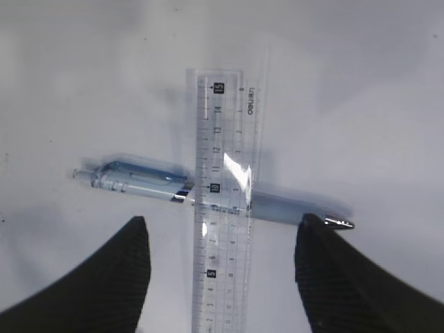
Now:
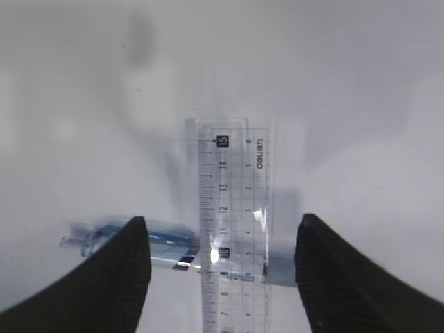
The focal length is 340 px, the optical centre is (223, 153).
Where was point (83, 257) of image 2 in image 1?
[92, 187]
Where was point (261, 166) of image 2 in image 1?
[251, 113]
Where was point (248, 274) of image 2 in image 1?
[235, 207]
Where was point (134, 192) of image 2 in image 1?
[138, 132]
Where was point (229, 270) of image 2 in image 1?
[218, 203]
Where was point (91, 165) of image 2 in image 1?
[100, 106]
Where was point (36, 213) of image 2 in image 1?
[49, 147]
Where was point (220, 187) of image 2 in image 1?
[214, 130]
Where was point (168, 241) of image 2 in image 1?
[166, 178]
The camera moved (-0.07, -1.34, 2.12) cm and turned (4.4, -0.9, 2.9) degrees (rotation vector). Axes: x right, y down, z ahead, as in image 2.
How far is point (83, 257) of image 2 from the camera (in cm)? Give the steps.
Match in image 1: (92, 187)
Lens distortion: small
With the camera's turn undone = (92, 187) rotated by (-4.4, 0.9, -2.9) degrees = (99, 220)
Shift in y = 220 - 257 = -37 px
Pixels from centre = 220 - 153 = 67 px
Depth = (focal length * move down - pixels from centre * move ahead) / shift = (340 * (-1.34) - 67 * 2.12) / (-37) = (-455.6 - 142.04) / (-37) = -597.64 / (-37) = 16.2 cm
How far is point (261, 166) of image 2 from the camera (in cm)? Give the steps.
Match in image 1: (251, 113)
Lens distortion: small
With the camera's turn undone = (251, 113) rotated by (-4.4, 0.9, -2.9) degrees = (255, 138)
Shift in y = 138 - 166 = -28 px
Pixels from centre = 138 - 153 = -15 px
Depth = (focal length * move down - pixels from centre * move ahead) / shift = (340 * (-1.34) - (-15) * 2.12) / (-28) = (-455.6 - (-31.8)) / (-28) = -423.8 / (-28) = 15.1 cm
